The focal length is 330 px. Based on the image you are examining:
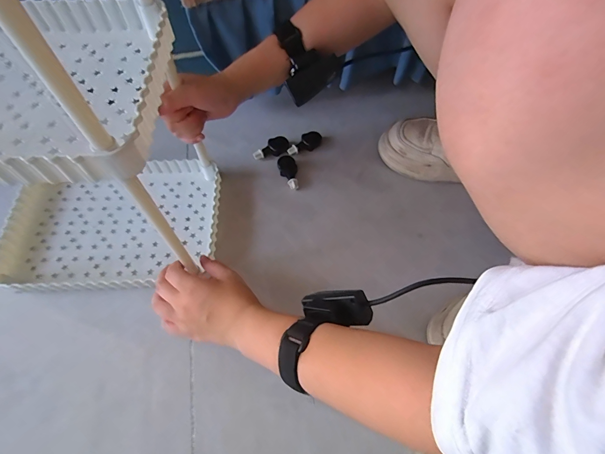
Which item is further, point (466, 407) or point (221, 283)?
point (221, 283)

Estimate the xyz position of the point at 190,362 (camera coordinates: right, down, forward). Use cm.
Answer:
(-13.8, 16.7, 41.2)

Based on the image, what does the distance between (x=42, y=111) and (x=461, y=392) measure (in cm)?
37.9

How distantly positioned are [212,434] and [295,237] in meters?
0.268

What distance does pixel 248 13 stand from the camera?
475 millimetres

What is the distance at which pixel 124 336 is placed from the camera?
1.419 feet

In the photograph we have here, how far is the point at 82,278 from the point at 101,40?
0.304 metres

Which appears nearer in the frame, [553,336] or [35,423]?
[553,336]

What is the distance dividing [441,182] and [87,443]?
0.588m

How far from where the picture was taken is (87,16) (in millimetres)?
328

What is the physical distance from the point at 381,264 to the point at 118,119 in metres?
0.367

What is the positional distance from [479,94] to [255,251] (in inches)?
15.98

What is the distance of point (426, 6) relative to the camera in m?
0.236

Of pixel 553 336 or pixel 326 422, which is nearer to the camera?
pixel 553 336

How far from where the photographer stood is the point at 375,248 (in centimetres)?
49.7

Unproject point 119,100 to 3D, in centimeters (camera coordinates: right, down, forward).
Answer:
(-16.2, -11.2, 29.6)

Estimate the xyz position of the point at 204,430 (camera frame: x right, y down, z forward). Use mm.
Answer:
(-112, 231, 380)

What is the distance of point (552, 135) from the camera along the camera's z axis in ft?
0.345

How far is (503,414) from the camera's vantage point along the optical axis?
0.498 ft

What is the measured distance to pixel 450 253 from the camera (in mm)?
482

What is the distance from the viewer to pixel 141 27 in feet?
1.102

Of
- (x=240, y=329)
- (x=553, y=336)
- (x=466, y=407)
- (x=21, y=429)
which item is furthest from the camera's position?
(x=21, y=429)

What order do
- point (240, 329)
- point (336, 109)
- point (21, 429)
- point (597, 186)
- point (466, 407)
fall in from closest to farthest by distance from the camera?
point (597, 186) < point (466, 407) < point (240, 329) < point (21, 429) < point (336, 109)
